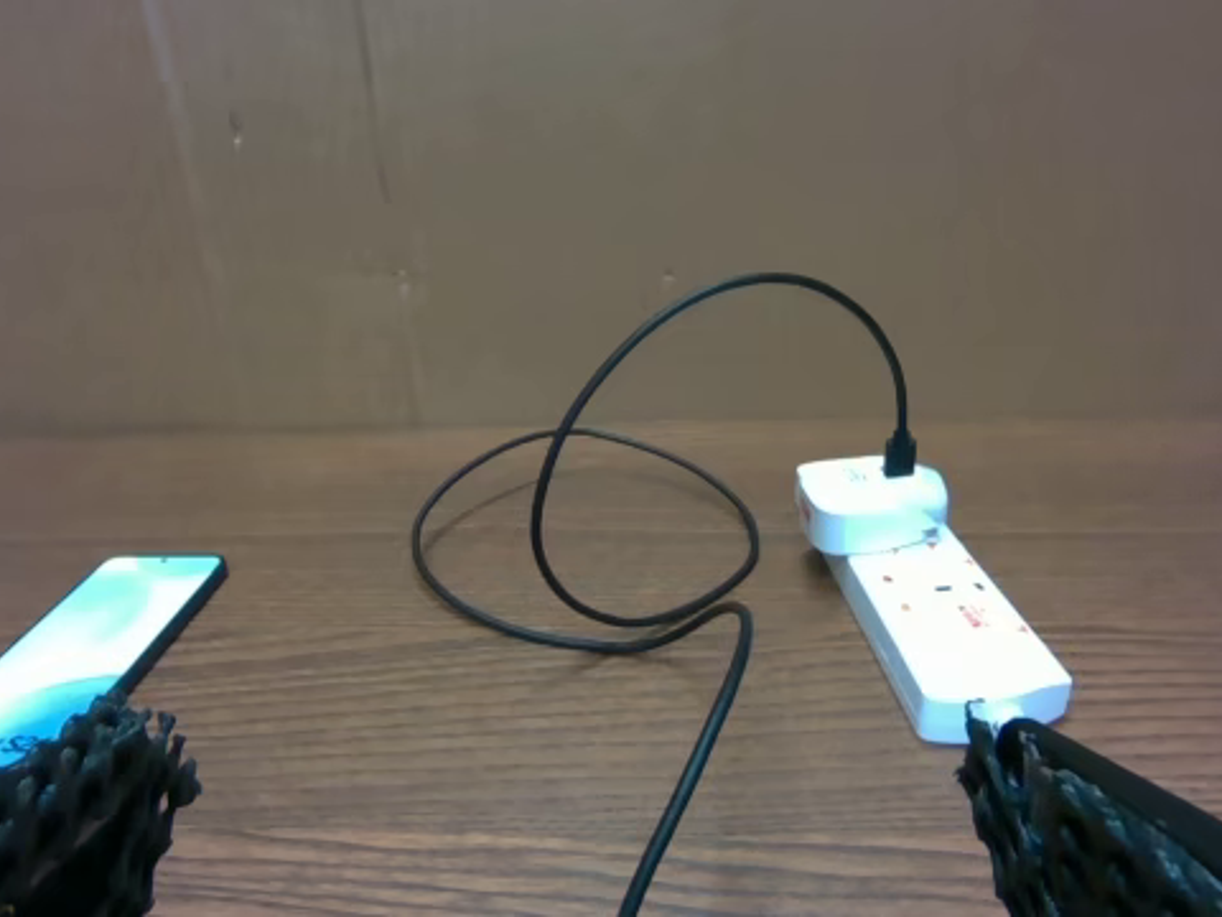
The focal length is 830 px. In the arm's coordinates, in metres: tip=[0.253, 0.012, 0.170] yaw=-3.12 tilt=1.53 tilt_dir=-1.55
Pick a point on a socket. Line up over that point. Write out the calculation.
Socket: at (927, 599)
Going straight down, the gripper lands: below the picture
Error right in the picture ≈ 0.143 m
Error up in the picture ≈ 0.230 m
Picture right, in the arm's axes = (cos(yaw), sin(yaw)) = (cos(-3.12), sin(-3.12)) = (-1.000, -0.022)
Picture up, in the arm's axes = (-sin(yaw), cos(yaw)) = (0.022, -1.000)
Move = error right · picture right + error up · picture up = 0.143 · (-1.000, -0.022) + 0.230 · (0.022, -1.000) = (-0.138, -0.233) m
Goal = tip + move = (0.253, 0.012) + (-0.138, -0.233) = (0.115, -0.221) m
Distance to move = √((-0.138)² + (-0.233)²) = 0.271 m
Lined up already (within 0.02 m)? 0.271 ≥ 0.02, so no
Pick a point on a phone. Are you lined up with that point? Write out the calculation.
Phone: at (57, 663)
Going straight down, the gripper lands: below the picture
Error right in the picture ≈ -0.262 m
Error up in the picture ≈ 0.234 m
Picture right, in the arm's axes = (cos(yaw), sin(yaw)) = (cos(-3.12), sin(-3.12)) = (-1.000, -0.022)
Picture up, in the arm's axes = (-sin(yaw), cos(yaw)) = (0.022, -1.000)
Move = error right · picture right + error up · picture up = -0.262 · (-1.000, -0.022) + 0.234 · (0.022, -1.000) = (0.267, -0.228) m
Goal = tip + move = (0.253, 0.012) + (0.267, -0.228) = (0.520, -0.216) m
Distance to move = √(0.267² + (-0.228)²) = 0.351 m
Lined up (within 0.02 m)? 0.351 ≥ 0.02, so no
